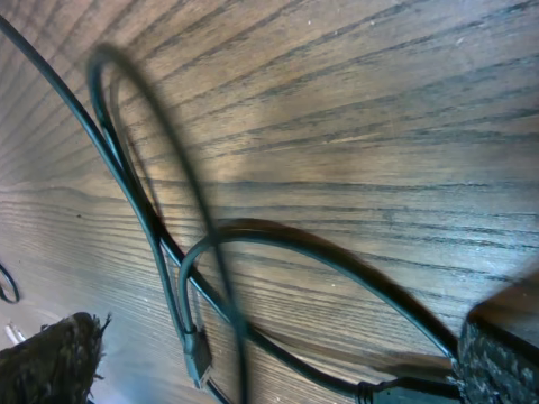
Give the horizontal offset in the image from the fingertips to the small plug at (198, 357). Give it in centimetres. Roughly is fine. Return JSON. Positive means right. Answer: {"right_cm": -5}
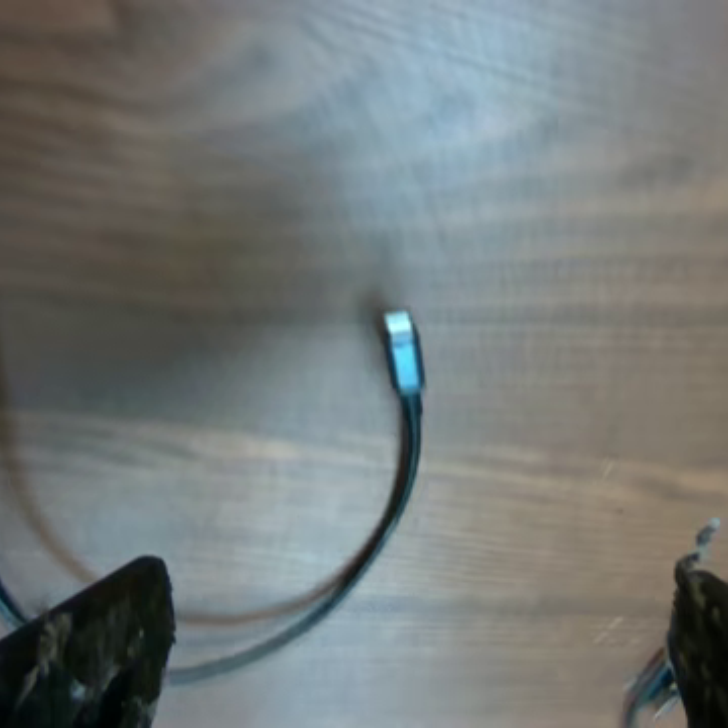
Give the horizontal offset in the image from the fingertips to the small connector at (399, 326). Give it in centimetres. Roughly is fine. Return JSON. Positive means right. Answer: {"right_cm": -1}
